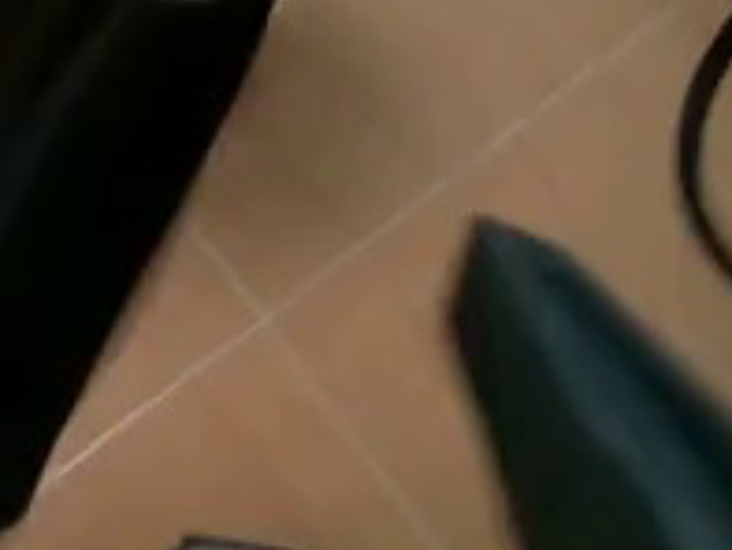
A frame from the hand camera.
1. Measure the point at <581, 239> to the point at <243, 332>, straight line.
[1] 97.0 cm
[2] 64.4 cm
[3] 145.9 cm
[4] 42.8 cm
4
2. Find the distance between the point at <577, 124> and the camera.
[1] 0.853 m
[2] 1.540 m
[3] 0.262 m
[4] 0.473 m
2
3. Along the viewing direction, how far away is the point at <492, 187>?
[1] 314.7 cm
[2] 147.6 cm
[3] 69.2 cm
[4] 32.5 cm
2
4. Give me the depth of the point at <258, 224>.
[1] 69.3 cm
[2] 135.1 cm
2
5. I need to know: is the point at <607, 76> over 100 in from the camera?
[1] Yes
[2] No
2
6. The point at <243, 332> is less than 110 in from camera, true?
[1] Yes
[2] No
1
